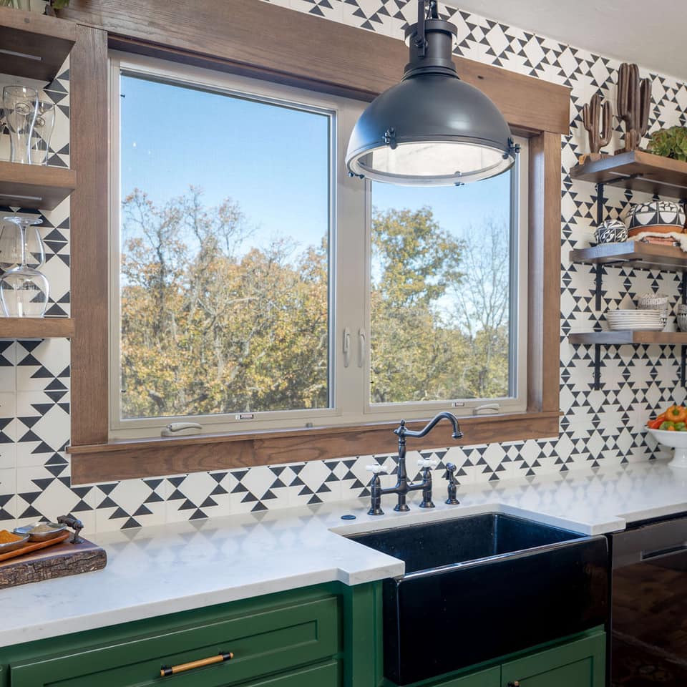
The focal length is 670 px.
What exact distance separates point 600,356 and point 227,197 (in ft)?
5.78

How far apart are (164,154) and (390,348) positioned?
1.04m

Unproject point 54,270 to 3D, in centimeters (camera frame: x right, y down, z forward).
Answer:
(-78, -20, 182)

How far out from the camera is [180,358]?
6.89 feet

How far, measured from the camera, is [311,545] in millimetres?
1742

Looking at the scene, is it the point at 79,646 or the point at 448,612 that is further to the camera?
the point at 448,612

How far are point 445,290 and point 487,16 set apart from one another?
1074 millimetres

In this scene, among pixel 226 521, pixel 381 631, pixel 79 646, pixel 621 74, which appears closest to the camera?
pixel 79 646

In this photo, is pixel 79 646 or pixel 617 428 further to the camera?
pixel 617 428

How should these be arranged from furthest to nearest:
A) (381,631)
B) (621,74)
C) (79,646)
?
1. (621,74)
2. (381,631)
3. (79,646)

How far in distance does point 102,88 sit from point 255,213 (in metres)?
0.60

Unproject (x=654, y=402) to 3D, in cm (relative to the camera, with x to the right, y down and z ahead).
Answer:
(146, 28, 314)

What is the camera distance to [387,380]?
2.49 metres

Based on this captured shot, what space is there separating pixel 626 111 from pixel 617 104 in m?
0.05

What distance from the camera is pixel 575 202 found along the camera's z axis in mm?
2879

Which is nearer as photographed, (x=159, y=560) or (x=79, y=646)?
(x=79, y=646)

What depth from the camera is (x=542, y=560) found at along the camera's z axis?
1764mm

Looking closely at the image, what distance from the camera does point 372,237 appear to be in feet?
8.14

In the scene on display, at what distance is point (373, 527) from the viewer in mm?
2006

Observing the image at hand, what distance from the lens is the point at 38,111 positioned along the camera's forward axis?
1601mm

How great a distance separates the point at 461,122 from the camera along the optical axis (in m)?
1.46

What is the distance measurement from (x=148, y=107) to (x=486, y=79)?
1.28 meters

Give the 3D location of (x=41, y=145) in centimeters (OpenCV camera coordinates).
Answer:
(-73, -48, 162)
